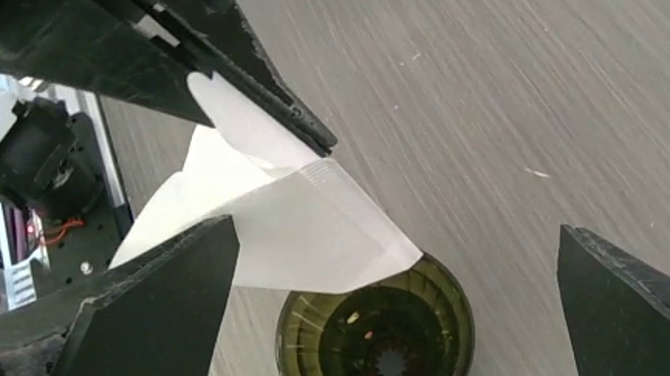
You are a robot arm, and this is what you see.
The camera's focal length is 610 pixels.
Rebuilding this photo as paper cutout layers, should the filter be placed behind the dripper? no
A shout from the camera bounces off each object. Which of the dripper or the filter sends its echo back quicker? the filter
